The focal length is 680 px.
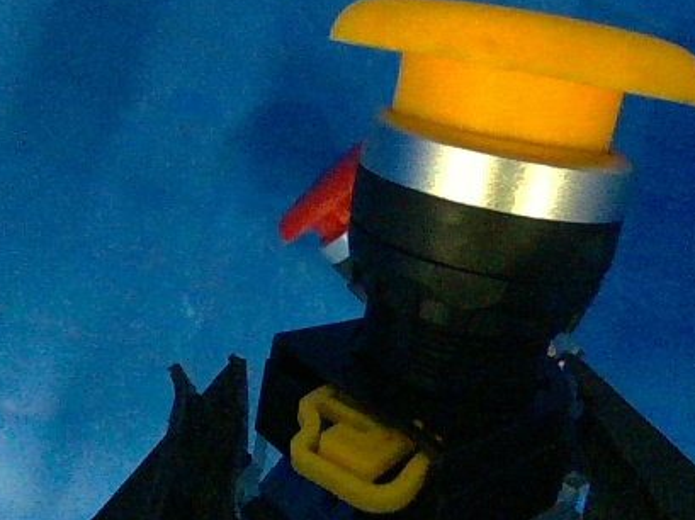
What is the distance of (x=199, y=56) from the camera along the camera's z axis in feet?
0.634

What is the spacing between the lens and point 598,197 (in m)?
0.072

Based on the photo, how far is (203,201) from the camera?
0.188 metres

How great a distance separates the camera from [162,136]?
7.39 inches

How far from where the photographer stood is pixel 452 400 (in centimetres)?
8.0

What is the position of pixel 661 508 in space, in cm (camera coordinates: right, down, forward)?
(3.4, 2.7, 7.3)

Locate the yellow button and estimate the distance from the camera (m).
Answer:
(490, 308), 0.074 m

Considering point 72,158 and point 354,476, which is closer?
point 354,476

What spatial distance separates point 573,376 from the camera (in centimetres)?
9.8

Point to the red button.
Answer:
(322,203)

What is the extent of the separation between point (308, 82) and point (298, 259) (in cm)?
5.3

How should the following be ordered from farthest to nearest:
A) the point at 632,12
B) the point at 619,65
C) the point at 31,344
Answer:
the point at 632,12
the point at 31,344
the point at 619,65

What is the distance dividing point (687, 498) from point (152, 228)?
0.147 metres

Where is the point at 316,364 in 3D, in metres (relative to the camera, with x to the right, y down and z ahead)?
(-0.004, 0.013, 0.085)

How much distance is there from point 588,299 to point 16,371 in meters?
0.148

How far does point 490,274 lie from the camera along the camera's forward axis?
0.237 feet

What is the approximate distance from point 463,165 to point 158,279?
131mm

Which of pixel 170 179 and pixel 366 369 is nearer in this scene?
pixel 366 369

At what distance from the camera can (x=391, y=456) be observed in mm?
74
